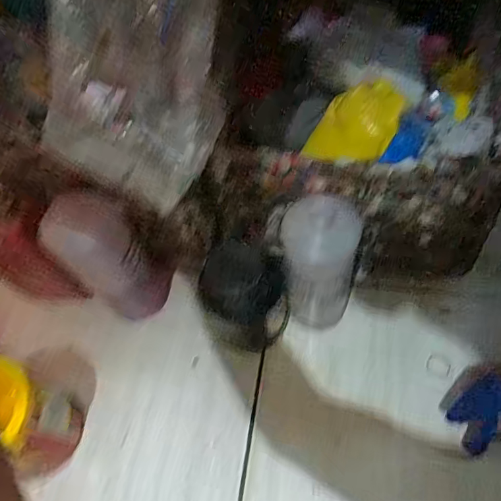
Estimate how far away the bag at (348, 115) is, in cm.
49.9
